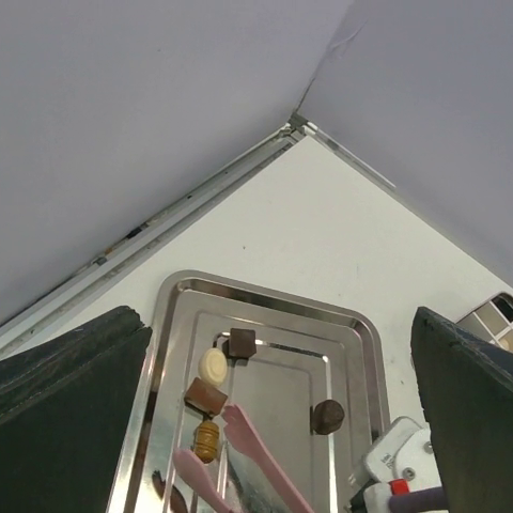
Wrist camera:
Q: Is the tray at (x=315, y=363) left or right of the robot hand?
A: Right.
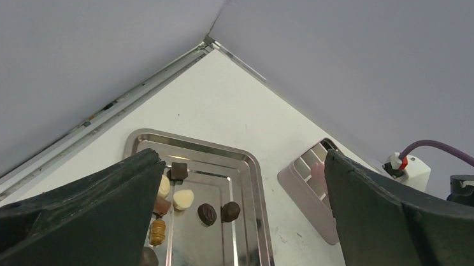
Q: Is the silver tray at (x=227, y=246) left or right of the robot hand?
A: Left.
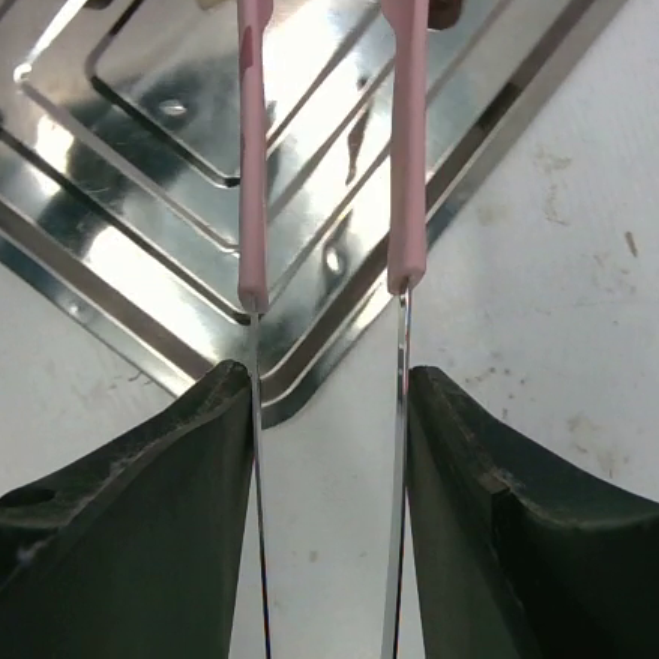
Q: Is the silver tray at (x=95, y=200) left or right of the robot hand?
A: Left.
